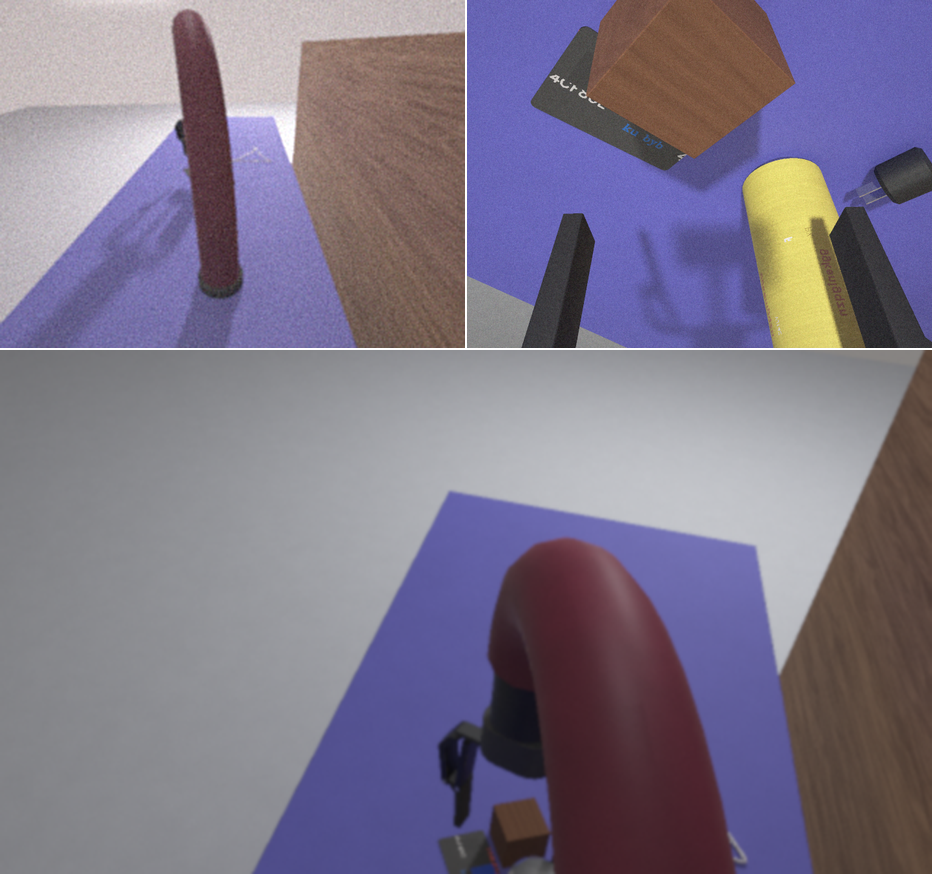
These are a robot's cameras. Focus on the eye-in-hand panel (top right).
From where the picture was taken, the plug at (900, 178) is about 214 mm away.
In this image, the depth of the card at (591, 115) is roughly 180 mm.
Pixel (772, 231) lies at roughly 191 mm from the camera.
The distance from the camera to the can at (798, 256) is 175 mm.
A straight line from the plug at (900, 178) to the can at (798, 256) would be 92 mm long.
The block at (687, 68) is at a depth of 108 mm.
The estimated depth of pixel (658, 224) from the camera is 270 mm.
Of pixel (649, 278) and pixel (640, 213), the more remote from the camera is pixel (649, 278).
